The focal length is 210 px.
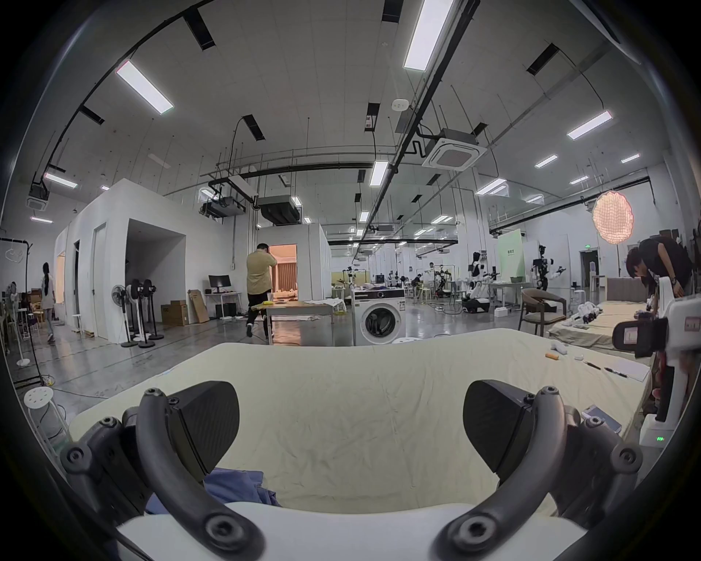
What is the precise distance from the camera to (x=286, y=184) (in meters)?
7.994

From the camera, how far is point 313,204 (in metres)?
9.188

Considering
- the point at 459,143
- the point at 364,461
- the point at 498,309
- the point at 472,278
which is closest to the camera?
the point at 364,461

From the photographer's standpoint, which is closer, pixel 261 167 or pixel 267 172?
pixel 267 172

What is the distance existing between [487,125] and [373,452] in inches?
286.58

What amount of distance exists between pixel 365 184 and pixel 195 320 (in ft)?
27.154

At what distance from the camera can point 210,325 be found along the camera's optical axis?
4.321 meters

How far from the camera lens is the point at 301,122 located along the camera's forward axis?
450.5cm

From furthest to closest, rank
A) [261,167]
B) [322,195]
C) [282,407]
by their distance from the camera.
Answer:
1. [322,195]
2. [261,167]
3. [282,407]

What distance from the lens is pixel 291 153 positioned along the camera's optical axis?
229.47 inches

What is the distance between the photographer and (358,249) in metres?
8.351

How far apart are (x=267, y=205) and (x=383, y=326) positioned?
515.0 cm

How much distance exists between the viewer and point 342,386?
691 mm

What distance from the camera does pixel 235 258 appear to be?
245.88 inches

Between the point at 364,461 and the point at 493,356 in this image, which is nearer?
the point at 364,461

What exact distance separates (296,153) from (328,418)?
23.843ft

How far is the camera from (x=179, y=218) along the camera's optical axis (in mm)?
3955

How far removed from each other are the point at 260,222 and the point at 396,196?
243.55 inches

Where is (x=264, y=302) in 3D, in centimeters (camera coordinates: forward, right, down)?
(226.1, -100.1, 25.5)

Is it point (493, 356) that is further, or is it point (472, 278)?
point (472, 278)

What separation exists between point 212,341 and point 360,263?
642.7 cm

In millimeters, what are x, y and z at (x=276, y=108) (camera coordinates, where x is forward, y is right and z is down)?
(3794, -1867, -4334)

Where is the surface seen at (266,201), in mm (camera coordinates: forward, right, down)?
(5534, -2506, -2350)
